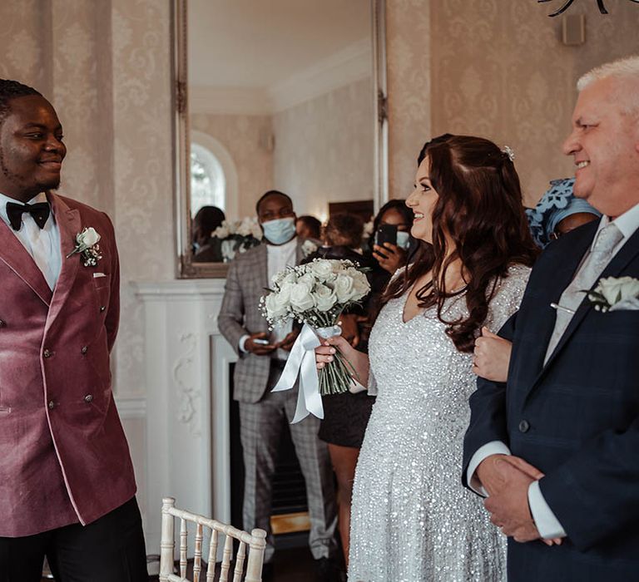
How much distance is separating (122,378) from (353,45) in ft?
6.96

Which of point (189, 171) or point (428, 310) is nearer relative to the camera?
point (428, 310)

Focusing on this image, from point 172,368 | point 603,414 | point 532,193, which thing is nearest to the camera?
point 603,414

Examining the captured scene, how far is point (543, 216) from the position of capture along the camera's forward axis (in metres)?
2.77

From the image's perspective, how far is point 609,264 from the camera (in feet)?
5.01

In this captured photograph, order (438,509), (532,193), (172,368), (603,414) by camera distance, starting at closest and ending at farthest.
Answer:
1. (603,414)
2. (438,509)
3. (172,368)
4. (532,193)

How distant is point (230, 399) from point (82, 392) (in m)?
2.23

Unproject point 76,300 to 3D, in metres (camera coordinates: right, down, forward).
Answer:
(-0.63, 0.02, 2.19)

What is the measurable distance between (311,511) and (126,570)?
2.11 metres

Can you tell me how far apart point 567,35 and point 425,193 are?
358 centimetres

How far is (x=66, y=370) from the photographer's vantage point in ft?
6.98

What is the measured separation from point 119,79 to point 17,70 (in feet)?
1.95

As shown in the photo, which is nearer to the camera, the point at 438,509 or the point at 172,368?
the point at 438,509

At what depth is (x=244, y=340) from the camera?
13.1 feet

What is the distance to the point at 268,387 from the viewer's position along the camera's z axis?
404 cm

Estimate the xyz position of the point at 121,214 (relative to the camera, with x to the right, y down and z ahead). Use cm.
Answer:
(-98, -38, 417)

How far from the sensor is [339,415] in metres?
3.64

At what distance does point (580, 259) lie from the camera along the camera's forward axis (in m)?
1.67

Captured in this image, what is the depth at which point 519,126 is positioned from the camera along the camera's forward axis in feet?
17.1

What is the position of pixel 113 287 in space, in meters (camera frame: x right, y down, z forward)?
(-0.64, -0.01, 2.64)

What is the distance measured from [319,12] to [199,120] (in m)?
0.87

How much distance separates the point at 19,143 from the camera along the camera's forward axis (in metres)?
2.13
